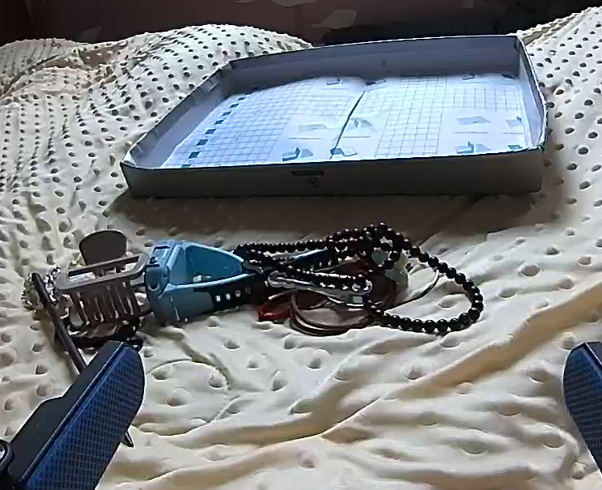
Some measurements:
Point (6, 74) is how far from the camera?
~846mm
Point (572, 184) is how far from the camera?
~310mm
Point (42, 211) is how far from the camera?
~384mm
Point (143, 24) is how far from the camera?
~1379mm
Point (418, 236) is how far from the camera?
~310mm
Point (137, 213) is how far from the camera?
~402mm
